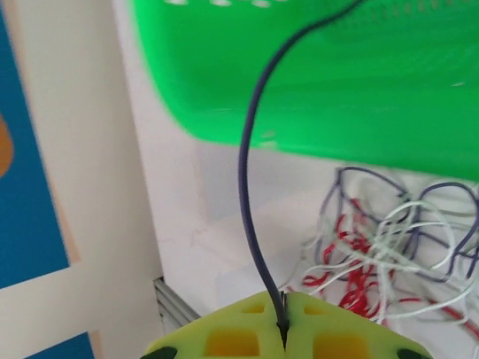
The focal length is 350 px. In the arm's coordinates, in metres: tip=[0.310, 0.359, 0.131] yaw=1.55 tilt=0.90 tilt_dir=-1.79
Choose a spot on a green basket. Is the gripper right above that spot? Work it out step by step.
Green basket: at (412, 100)
Spot straight below the gripper: (475, 210)
Offset right in the image ≈ 0.017 m (measured in the arm's xy plane; from this camera angle, the point appears left of the landing spot)
Offset up in the image ≈ 0.055 m
Image right, in the arm's axes = (cos(yaw), sin(yaw)) = (cos(1.55), sin(1.55)) = (0.021, 1.000)
Image up, in the arm's axes = (-sin(yaw), cos(yaw)) = (-1.000, 0.021)
Move = offset right × image right + offset up × image up = 0.017 × (0.021, 1.000) + 0.055 × (-1.000, 0.021) = (-0.055, 0.018) m
New position = tip + move = (0.310, 0.359) + (-0.055, 0.018) = (0.255, 0.377) m
Distance to move = √((-0.055)² + 0.018²) = 0.058 m
Lined up (within 0.02 m)? 0.058 ≥ 0.02, so no
